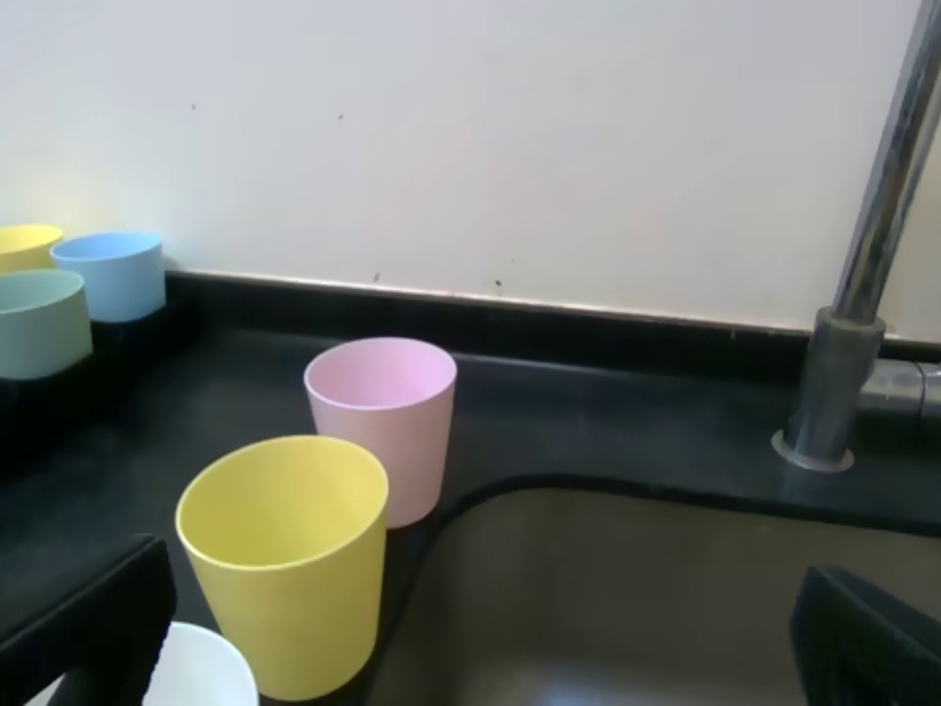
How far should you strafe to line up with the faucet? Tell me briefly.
Best guess: 211 mm to the right.
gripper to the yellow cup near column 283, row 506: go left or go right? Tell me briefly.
I'd say left.
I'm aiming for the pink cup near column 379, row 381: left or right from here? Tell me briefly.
Confirmed: left.
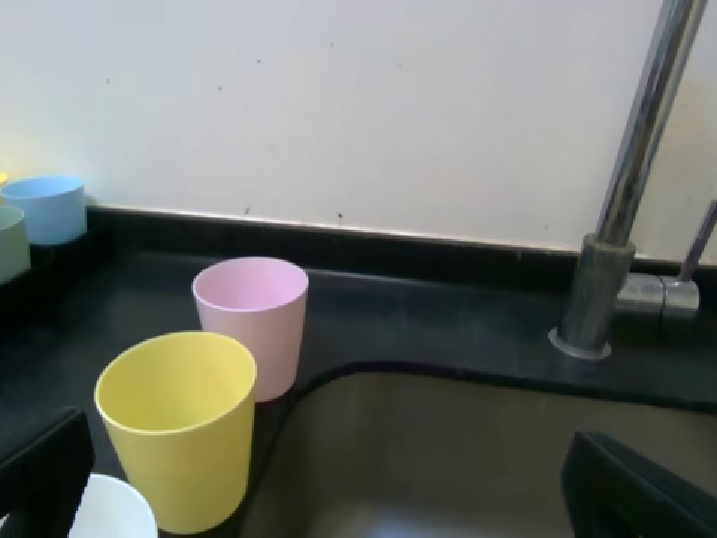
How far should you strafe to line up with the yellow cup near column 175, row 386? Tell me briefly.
Best guess: 89 mm to the left.
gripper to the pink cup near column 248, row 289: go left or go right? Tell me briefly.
I'd say left.
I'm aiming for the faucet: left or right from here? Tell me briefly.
Confirmed: right.
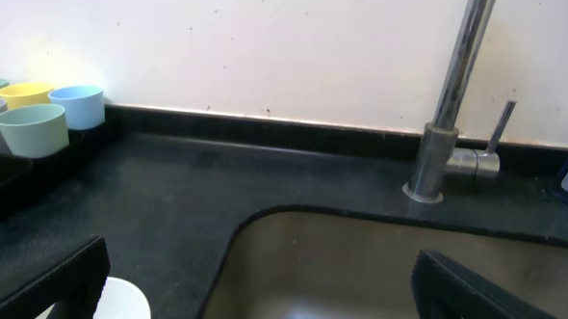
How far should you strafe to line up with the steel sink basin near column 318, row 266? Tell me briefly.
Best guess: 67 mm to the right.
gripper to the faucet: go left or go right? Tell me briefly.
I'd say right.
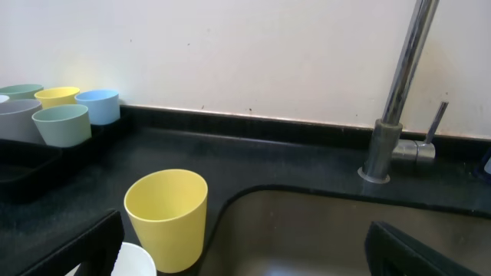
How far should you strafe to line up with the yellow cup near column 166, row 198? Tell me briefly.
Best guess: 89 mm to the left.
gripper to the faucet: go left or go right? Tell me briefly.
I'd say right.
